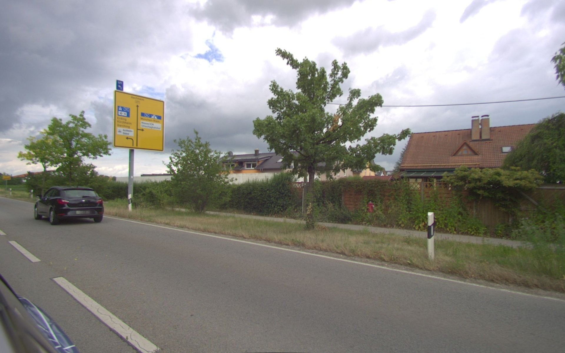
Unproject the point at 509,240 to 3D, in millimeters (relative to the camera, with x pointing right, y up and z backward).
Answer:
(7564, -2076, -9614)

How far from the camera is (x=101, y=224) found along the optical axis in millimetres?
11143

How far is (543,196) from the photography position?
34.0 ft

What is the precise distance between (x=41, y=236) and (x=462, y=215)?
14.3 metres

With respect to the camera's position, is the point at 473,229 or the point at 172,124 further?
the point at 172,124

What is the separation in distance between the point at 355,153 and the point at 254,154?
36369 mm

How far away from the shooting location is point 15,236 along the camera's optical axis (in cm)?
815

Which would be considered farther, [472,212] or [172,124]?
[172,124]

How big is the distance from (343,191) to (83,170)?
65.5 ft

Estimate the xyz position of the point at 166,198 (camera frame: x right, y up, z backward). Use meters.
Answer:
(-6.21, -1.24, -16.38)

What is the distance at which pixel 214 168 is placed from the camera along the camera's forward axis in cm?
1452

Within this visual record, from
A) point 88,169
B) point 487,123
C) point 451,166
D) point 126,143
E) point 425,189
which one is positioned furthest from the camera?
point 487,123

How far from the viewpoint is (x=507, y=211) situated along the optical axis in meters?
10.9

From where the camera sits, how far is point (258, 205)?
17.9 m

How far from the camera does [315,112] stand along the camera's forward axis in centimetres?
801

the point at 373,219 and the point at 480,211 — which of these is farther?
the point at 373,219

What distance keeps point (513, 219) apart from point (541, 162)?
130 inches

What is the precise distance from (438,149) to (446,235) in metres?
22.9

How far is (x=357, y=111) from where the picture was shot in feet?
33.2

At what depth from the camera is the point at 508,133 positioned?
95.3 ft

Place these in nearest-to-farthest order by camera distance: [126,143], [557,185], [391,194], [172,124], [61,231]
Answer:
[61,231], [557,185], [391,194], [126,143], [172,124]

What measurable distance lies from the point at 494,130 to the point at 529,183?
25011 millimetres

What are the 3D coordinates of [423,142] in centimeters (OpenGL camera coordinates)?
(1617, 355, -3259)
